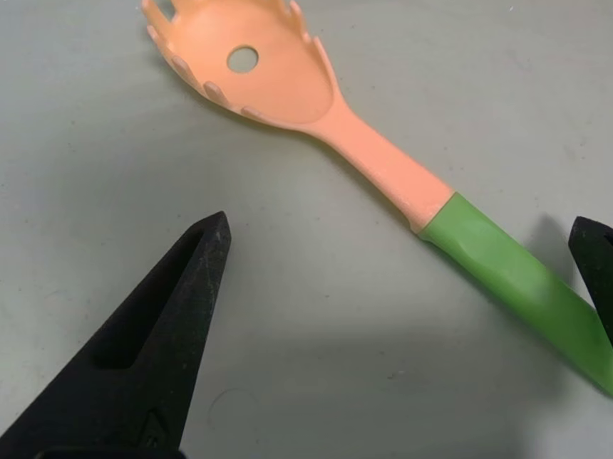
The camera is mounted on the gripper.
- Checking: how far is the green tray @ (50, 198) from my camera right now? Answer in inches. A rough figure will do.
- 6 in.
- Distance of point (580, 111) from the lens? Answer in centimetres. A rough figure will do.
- 13 cm.
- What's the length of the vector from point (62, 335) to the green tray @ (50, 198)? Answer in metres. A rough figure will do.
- 0.04 m.
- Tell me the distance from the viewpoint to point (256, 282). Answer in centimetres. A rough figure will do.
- 13 cm.
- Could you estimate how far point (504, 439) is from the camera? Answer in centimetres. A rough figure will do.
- 12 cm.
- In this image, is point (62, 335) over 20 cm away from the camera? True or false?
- False.
